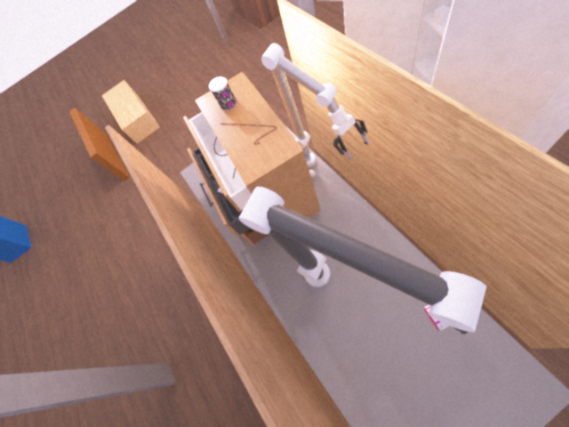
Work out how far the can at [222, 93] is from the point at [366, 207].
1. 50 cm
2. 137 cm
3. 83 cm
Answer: 3
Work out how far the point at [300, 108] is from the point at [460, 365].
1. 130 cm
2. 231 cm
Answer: 2
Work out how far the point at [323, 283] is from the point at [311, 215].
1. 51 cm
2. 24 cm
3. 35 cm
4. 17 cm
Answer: 3
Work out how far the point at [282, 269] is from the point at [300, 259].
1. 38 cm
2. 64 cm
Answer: 1
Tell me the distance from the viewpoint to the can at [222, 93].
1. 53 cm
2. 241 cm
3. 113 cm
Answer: 3
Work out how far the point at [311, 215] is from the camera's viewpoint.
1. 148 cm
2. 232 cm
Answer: 1
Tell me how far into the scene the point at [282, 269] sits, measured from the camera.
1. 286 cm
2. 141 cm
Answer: 2
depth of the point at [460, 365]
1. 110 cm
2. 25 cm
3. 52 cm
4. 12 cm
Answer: 1
